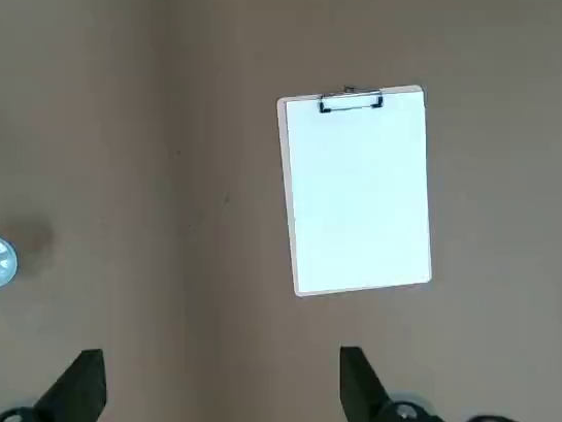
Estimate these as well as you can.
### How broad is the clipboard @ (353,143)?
0.216 m

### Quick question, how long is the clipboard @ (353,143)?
0.313 m

